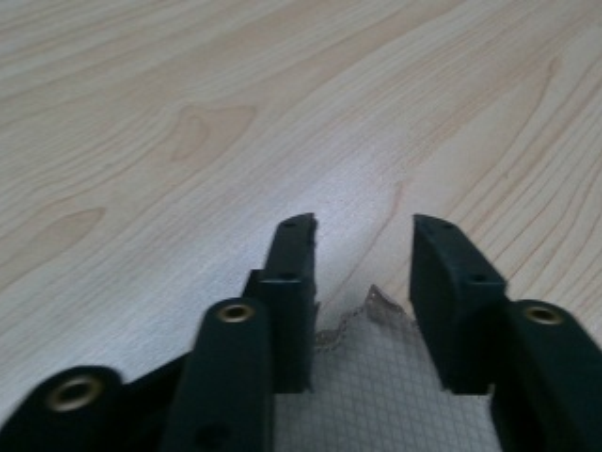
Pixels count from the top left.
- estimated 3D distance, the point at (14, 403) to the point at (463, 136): 17.2 centimetres.
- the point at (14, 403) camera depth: 11.1 centimetres.
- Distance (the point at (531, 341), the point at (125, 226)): 12.0 centimetres.
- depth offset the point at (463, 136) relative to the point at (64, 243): 3.0 centimetres.
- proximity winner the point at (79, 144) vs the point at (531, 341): The point at (531, 341).
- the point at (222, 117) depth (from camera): 15.9 centimetres.
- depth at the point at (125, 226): 13.6 centimetres.
